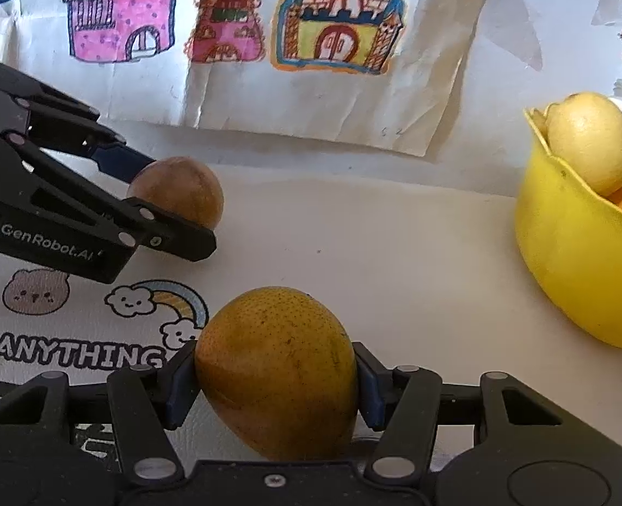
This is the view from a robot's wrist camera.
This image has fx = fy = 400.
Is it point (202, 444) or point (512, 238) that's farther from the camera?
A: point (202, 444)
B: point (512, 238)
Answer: B
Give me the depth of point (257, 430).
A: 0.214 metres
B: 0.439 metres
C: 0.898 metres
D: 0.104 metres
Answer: D
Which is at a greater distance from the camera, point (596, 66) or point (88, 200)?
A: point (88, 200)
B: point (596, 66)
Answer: B
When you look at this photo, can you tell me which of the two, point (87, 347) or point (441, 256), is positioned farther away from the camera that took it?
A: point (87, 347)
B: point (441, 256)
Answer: B
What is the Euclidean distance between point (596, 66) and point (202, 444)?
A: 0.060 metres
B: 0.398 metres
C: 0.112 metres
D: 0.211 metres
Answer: B
